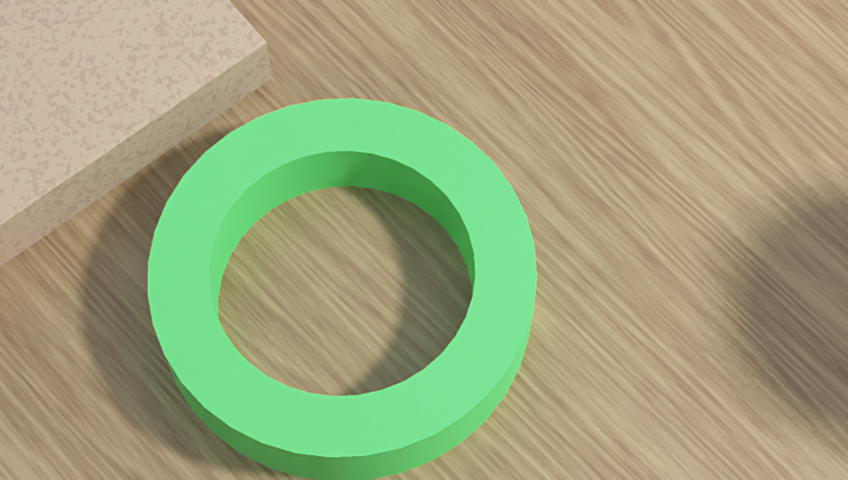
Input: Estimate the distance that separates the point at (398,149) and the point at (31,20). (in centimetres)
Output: 12.0 centimetres.
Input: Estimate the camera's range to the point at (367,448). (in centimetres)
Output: 46.8 centimetres.
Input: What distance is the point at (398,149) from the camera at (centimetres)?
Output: 50.5 centimetres.
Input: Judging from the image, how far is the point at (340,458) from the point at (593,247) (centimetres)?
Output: 10.6 centimetres.
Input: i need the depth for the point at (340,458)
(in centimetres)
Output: 46.9 centimetres.
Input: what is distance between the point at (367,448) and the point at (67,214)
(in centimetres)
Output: 12.3 centimetres.
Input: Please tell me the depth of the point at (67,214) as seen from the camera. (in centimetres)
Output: 51.9 centimetres.
